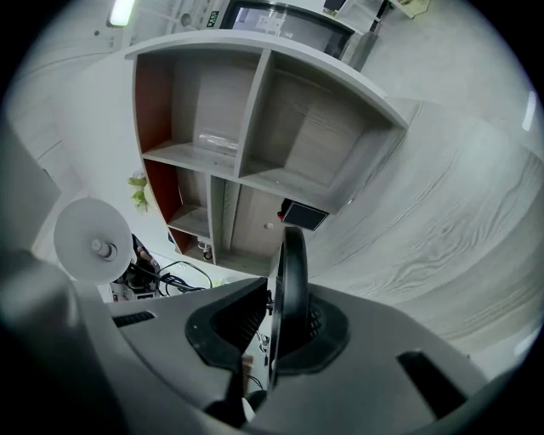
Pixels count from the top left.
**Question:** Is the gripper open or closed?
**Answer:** The gripper looks closed.

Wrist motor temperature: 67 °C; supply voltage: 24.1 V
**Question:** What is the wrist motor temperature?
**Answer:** The wrist motor temperature is 67 °C.

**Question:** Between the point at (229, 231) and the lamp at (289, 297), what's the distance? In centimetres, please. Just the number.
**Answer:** 63.1

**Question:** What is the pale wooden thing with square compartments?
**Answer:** A shelf unit

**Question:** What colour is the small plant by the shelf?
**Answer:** Green

